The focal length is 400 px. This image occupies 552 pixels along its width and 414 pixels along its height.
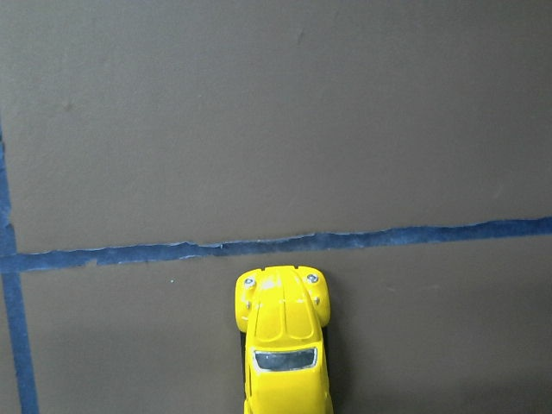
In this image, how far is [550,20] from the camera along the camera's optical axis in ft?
0.683

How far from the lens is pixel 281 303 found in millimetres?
196

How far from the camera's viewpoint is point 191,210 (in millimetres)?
215

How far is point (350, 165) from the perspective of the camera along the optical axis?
21.4 centimetres

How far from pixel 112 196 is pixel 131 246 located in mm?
29

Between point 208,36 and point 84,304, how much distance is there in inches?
6.21

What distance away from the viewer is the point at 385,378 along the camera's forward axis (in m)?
0.224

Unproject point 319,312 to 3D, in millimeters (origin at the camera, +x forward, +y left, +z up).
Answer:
(199, -21, -51)

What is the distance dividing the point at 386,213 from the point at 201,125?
109 millimetres

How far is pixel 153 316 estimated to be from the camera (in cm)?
22.0

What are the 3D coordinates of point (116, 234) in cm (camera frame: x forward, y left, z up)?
(21.5, 8.6, -1.3)

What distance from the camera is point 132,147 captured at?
211 mm

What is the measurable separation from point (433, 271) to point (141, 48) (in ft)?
0.639

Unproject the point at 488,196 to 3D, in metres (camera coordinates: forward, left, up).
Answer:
(0.216, -0.114, 0.007)

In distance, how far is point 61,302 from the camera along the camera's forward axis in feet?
0.715

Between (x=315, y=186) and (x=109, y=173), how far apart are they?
110 mm

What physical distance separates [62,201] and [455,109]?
21.4 cm

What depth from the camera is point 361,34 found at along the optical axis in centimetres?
20.8
